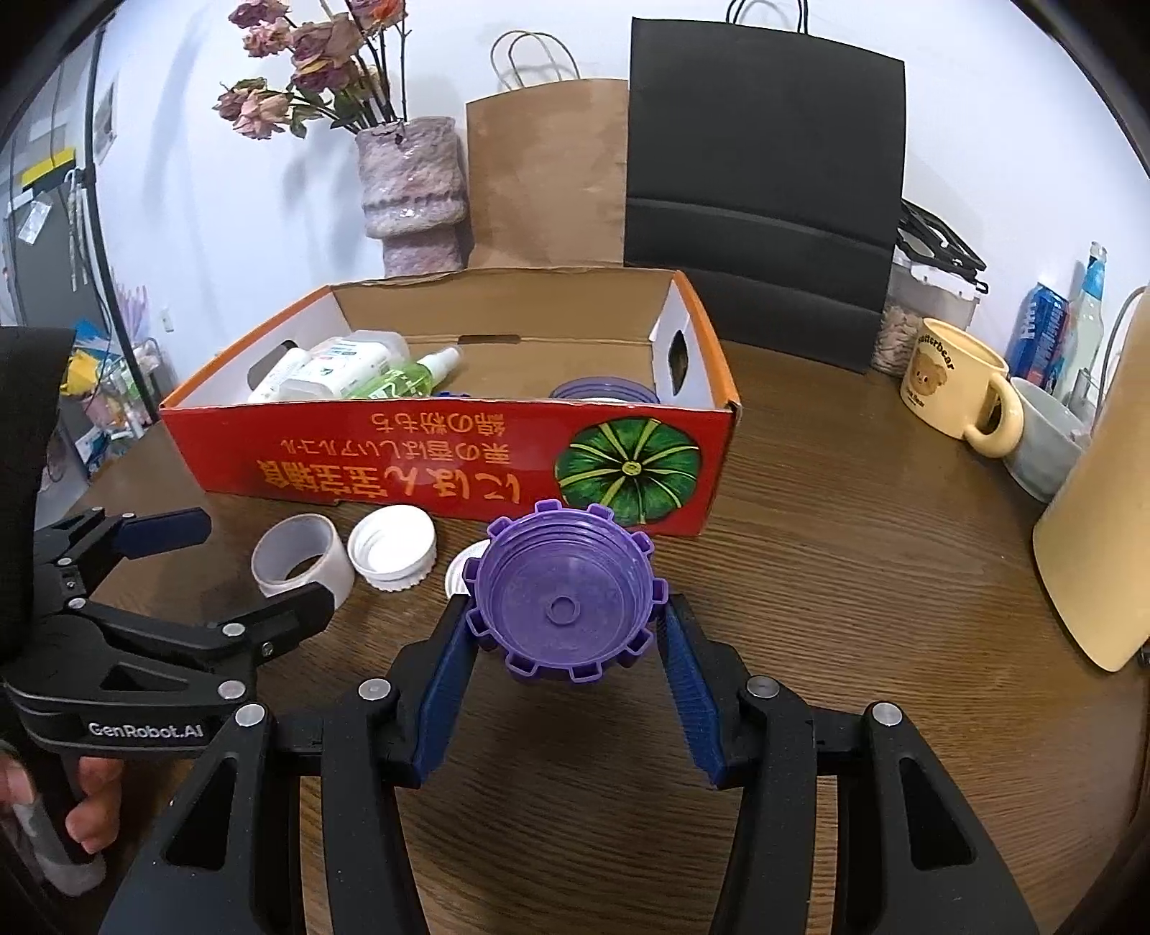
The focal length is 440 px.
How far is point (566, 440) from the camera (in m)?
0.168
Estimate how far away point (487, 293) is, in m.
0.347
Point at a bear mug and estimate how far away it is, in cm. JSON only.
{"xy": [940, 368], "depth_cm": 25.3}
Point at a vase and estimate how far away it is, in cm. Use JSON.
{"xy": [409, 167], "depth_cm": 37.3}
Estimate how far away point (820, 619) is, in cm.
16.1
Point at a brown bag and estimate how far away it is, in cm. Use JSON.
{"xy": [545, 147], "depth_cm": 36.6}
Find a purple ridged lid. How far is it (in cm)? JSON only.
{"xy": [565, 589], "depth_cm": 11.7}
